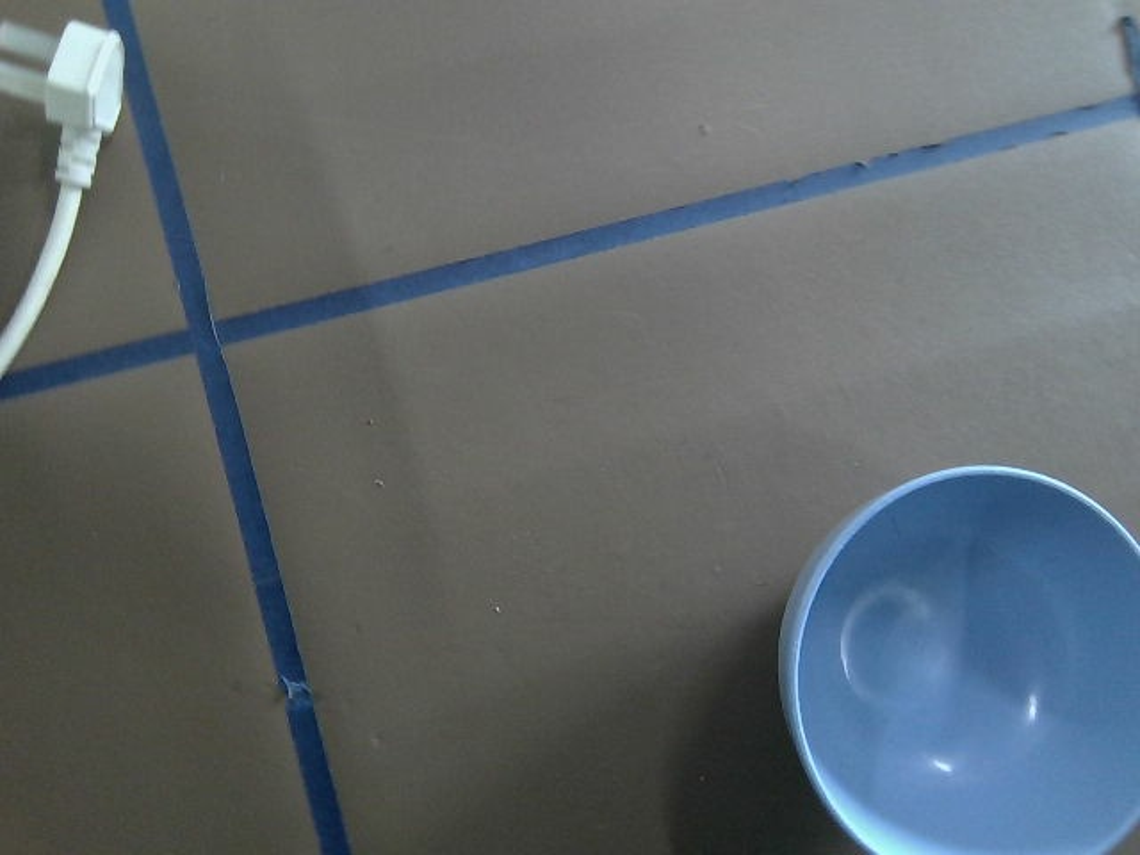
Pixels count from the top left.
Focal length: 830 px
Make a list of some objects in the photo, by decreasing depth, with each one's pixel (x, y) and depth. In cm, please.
1. light blue bowl: [960, 656]; 30.4 cm
2. white power plug: [77, 75]; 27.8 cm

